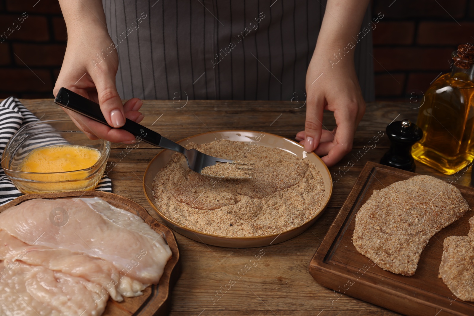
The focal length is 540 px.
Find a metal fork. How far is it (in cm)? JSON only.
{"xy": [138, 130], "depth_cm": 58.1}
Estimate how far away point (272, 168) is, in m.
0.622
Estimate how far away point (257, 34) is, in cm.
75.2
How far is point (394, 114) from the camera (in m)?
0.766
